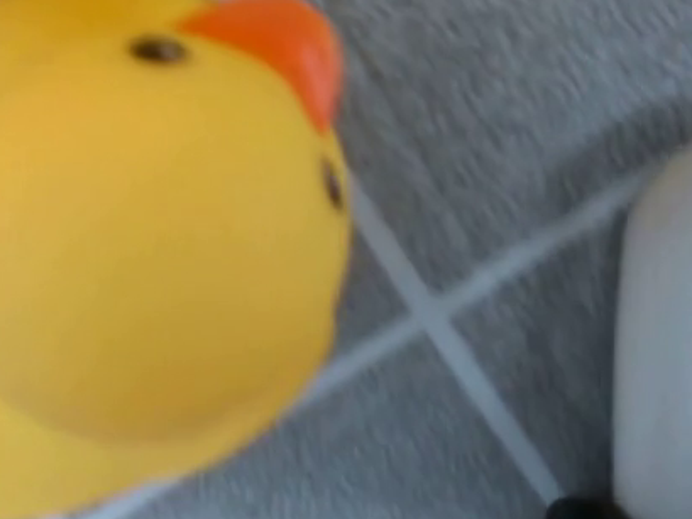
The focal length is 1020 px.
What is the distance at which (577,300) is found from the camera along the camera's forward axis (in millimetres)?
118

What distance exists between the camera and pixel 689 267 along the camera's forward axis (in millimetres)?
105

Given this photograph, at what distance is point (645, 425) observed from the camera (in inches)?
4.37

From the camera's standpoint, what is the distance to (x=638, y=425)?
11.2 centimetres

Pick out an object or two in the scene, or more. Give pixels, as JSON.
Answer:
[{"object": "yellow rubber duck", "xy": [85, 229]}]

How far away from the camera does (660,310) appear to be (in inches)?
4.26

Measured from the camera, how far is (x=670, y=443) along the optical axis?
10.9 cm

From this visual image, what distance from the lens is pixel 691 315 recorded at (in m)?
0.11

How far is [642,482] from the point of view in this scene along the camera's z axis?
0.11m
